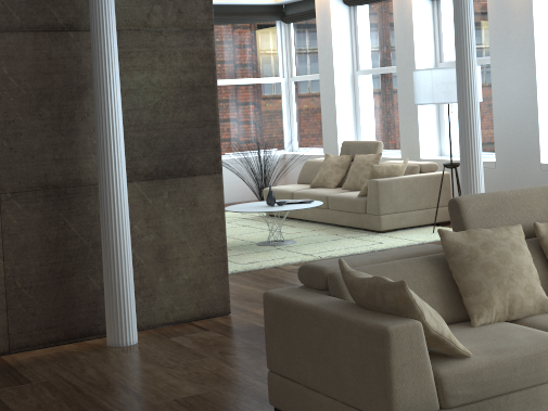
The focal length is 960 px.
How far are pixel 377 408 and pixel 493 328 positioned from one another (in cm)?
86

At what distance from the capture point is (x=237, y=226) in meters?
11.6

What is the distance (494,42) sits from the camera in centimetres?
1046

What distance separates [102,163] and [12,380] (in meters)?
1.39

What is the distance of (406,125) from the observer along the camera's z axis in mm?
12023

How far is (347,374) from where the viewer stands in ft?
13.1

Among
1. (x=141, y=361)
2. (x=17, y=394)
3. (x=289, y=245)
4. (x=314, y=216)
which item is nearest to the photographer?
(x=17, y=394)

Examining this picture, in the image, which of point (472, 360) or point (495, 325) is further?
point (495, 325)

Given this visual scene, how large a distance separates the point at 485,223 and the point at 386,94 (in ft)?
26.8

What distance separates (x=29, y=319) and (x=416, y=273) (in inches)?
108

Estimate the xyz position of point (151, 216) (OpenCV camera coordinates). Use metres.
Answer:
(-0.82, 0.07, 6.51)

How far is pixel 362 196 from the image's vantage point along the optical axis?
10549 mm

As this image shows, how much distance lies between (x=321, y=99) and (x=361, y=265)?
9.30m

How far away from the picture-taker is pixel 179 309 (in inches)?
262

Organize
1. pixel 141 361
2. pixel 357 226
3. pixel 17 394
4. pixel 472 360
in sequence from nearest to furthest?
1. pixel 472 360
2. pixel 17 394
3. pixel 141 361
4. pixel 357 226

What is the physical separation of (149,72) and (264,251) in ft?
11.4

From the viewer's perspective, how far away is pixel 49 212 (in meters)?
6.17

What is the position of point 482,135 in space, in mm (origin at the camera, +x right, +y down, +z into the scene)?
(2465, -834, 11306)

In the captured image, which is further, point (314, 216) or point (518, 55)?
point (314, 216)

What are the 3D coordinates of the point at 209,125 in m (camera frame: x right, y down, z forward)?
(-0.44, -0.56, 6.67)

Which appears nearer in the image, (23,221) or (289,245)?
(23,221)

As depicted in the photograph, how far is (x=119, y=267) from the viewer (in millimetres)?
6093

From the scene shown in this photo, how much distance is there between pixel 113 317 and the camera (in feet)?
20.1
